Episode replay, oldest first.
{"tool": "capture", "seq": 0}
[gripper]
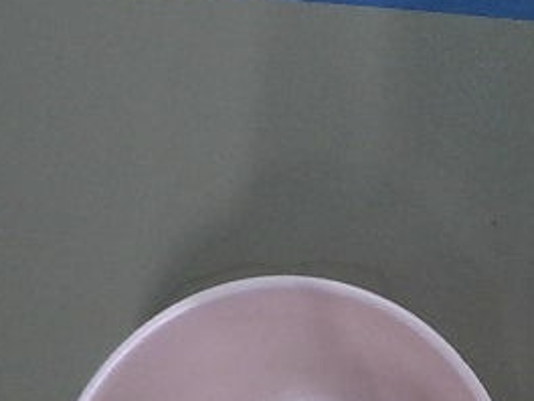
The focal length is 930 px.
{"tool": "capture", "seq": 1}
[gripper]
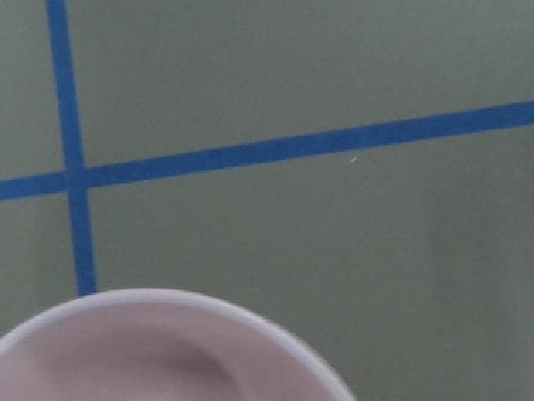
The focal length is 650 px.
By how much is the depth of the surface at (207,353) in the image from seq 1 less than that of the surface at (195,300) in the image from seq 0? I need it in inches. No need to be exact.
2 in
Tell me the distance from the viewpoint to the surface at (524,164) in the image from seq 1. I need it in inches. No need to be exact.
approximately 10 in
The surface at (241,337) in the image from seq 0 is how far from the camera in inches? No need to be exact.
approximately 10 in
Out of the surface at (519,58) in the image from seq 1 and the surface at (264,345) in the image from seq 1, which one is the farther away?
the surface at (519,58) in the image from seq 1
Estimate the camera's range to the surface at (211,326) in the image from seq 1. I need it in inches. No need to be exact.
approximately 8 in
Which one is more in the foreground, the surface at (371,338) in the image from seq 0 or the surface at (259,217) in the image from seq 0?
the surface at (371,338) in the image from seq 0
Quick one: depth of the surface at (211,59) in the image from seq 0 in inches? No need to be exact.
approximately 12 in
